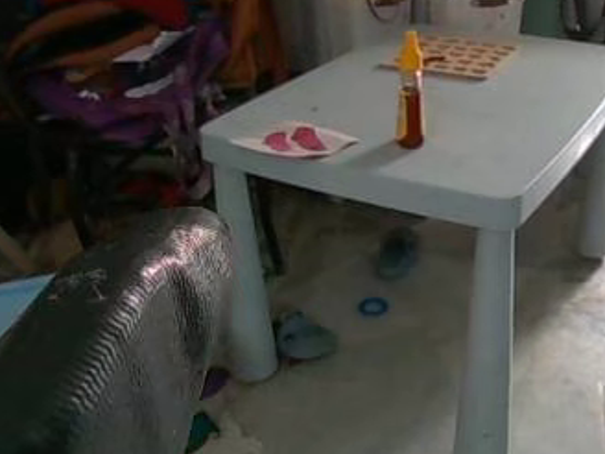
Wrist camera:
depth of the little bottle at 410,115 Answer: around 996 millimetres
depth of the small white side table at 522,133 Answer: around 1032 millimetres
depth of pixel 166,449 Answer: around 83 millimetres
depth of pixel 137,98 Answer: around 1305 millimetres
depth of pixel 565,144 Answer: around 994 millimetres
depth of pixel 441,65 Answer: around 1311 millimetres
